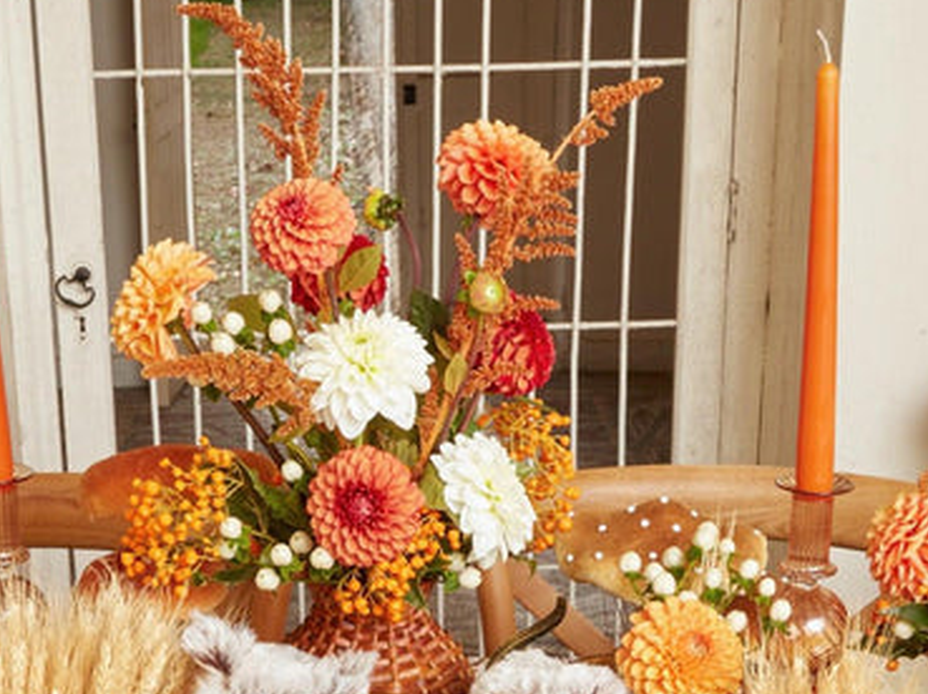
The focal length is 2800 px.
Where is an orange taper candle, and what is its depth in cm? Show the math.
Position in the image: (821, 302)
Endpoints: (816, 489), (826, 46)
Apparent size = √((826 − 816)² + (489 − 46)²) = 443 px
Real size ≈ 25.8 cm
Depth = focal length × real size ÷ apparent size = 2800 × 25.8 ÷ 443 = 163.1 cm
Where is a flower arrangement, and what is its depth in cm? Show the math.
Position in the image: (358, 370)
Endpoints: (277, 587), (464, 124)
Apparent size = √((464 − 277)² + (587 − 124)²) = 499 px
Real size ≈ 29.5 cm
Depth = focal length × real size ÷ apparent size = 2800 × 29.5 ÷ 499 = 165.5 cm
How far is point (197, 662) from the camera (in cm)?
166.2
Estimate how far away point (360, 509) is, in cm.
162.4
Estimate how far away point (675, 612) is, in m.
1.65
